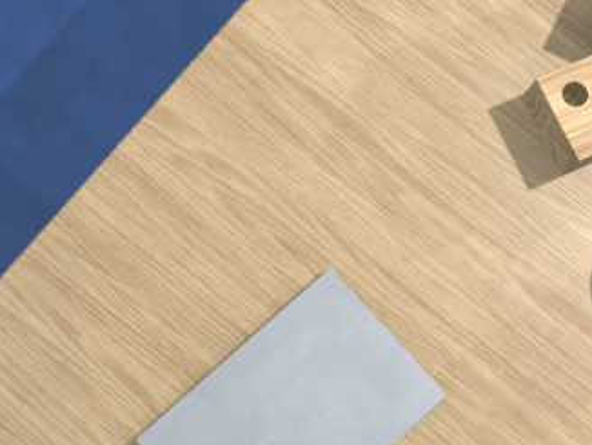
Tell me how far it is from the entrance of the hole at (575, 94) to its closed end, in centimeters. 2.4 cm
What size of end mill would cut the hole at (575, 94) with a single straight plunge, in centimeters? 1.7 cm
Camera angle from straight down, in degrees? 13°
